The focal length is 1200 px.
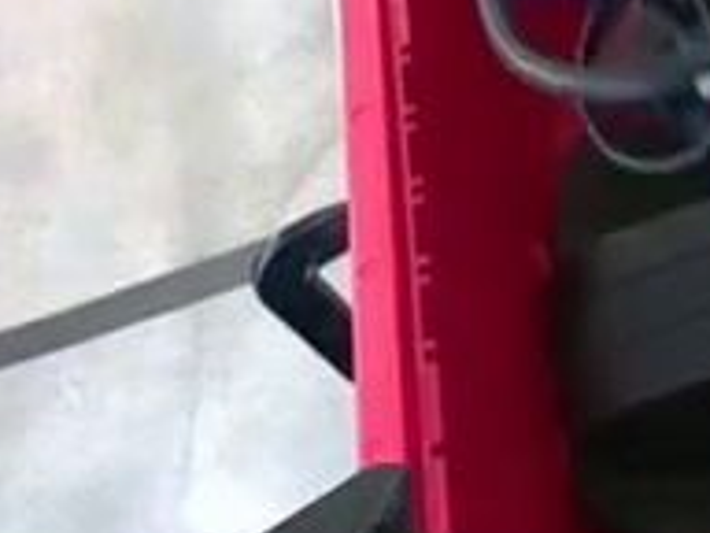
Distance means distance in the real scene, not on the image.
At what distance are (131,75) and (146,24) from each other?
0.12 metres

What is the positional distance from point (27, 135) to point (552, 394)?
197.7 cm

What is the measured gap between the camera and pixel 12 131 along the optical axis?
233.4 centimetres

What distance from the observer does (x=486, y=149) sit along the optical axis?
48.8 centimetres

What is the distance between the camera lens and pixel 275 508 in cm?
165.4

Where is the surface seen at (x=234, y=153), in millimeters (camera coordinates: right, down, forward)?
(-184, -182, 2033)

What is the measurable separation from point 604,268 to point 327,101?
157.6 cm

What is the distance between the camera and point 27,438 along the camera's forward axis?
6.351ft

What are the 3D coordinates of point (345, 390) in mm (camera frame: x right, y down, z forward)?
(-7, 172, 1695)

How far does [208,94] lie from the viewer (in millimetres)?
2134

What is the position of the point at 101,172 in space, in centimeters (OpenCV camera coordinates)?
(-41.4, -15.8, 216.3)

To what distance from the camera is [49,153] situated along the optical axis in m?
2.25

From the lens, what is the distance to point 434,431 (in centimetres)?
36.8

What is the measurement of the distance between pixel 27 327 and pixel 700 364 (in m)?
1.77

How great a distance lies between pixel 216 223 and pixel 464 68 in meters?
1.50

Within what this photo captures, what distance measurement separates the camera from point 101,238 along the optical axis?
208.2 cm

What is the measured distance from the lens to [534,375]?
455mm

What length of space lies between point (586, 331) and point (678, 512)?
0.08 m

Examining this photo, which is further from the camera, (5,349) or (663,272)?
(5,349)
